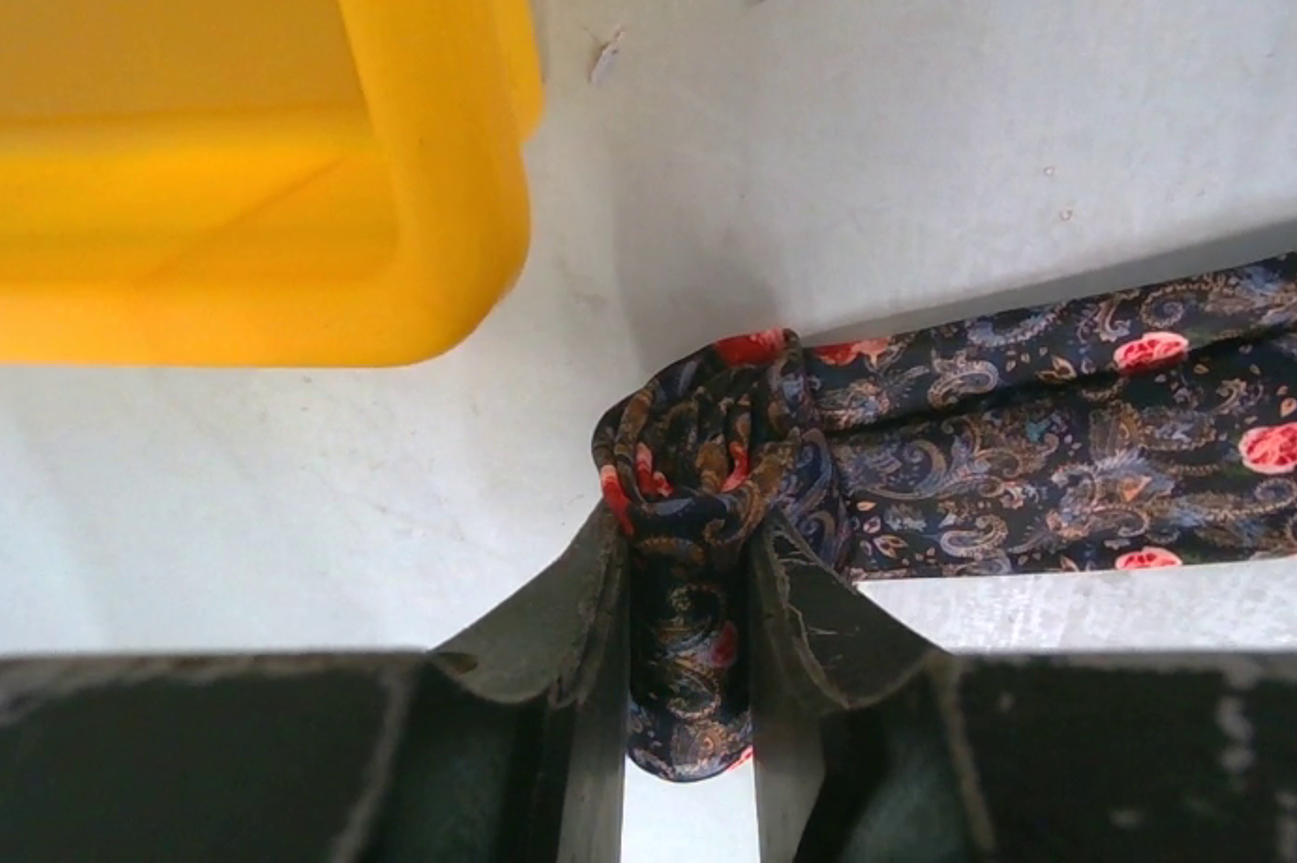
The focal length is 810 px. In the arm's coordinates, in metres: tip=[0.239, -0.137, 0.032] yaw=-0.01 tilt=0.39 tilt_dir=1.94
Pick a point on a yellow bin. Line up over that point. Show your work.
Yellow bin: pixel (181, 151)
Spot straight below the gripper: (696, 510)
Gap right in the picture ≈ -0.104 m
Gap up in the picture ≈ 0.057 m
Picture right, in the arm's axes = (cos(yaw), sin(yaw)) = (cos(-0.01), sin(-0.01)) = (1.000, -0.010)
Picture up, in the arm's axes = (-sin(yaw), cos(yaw)) = (0.010, 1.000)
Move = gap right * picture right + gap up * picture up = -0.104 * (1.000, -0.010) + 0.057 * (0.010, 1.000) = (-0.103, 0.058) m
Goal = tip + move = (0.239, -0.137) + (-0.103, 0.058) = (0.136, -0.079) m
Distance to move = sqrt((-0.103)^2 + 0.058^2) = 0.118 m
Already lined up (within 0.02 m)? 0.118 >= 0.02, so no
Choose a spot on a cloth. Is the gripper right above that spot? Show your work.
Cloth: pixel (1237, 413)
Spot straight below the gripper: (696, 510)
Gap right in the picture ≈ 0.094 m
Gap up in the picture ≈ 0.020 m
Picture right, in the arm's axes = (cos(yaw), sin(yaw)) = (cos(-0.01), sin(-0.01)) = (1.000, -0.010)
Picture up, in the arm's axes = (-sin(yaw), cos(yaw)) = (0.010, 1.000)
Move = gap right * picture right + gap up * picture up = 0.094 * (1.000, -0.010) + 0.020 * (0.010, 1.000) = (0.094, 0.019) m
Goal = tip + move = (0.239, -0.137) + (0.094, 0.019) = (0.333, -0.118) m
Distance to move = sqrt(0.094^2 + 0.019^2) = 0.096 m
Lined up (within 0.02 m)? 0.096 >= 0.02, so no
